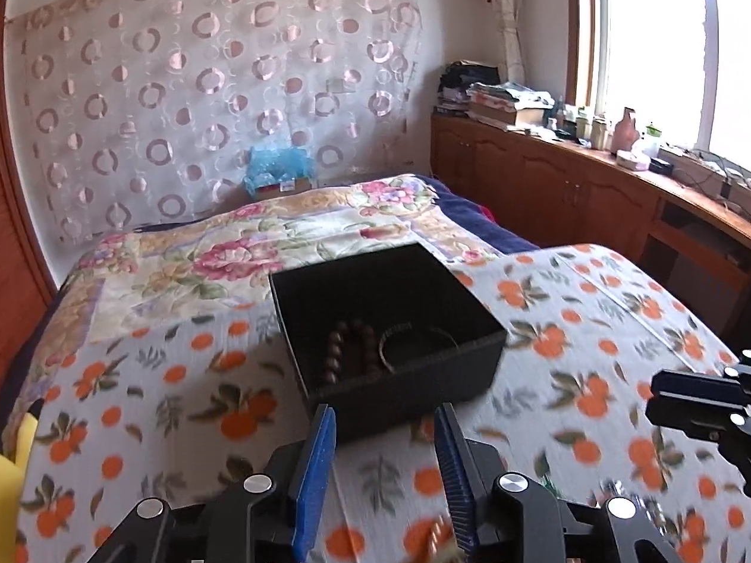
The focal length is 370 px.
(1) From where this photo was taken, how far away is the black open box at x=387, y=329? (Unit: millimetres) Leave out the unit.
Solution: 298
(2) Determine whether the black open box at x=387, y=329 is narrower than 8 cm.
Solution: no
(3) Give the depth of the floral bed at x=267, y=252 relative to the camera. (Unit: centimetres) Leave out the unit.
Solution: 103.3
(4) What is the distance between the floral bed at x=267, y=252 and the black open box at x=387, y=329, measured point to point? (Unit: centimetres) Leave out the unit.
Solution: 84.2
